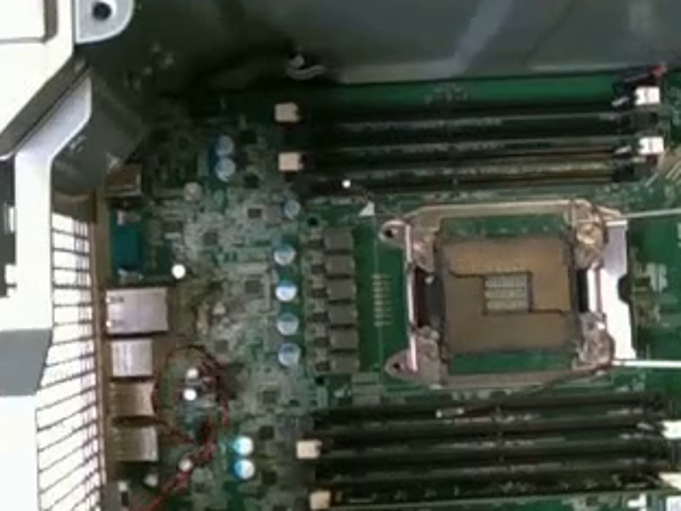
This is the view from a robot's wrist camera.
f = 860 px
From the lens, the spot at pixel (547, 475) is about 35.5 cm away.
From the camera's viewpoint, the closer of the spot at pixel (79, 103) and the spot at pixel (468, 381) is the spot at pixel (79, 103).
Between the spot at pixel (186, 33) and the spot at pixel (486, 492), the one lying at greater depth is the spot at pixel (486, 492).
The picture puts the spot at pixel (283, 105) at a depth of 34.5 cm.
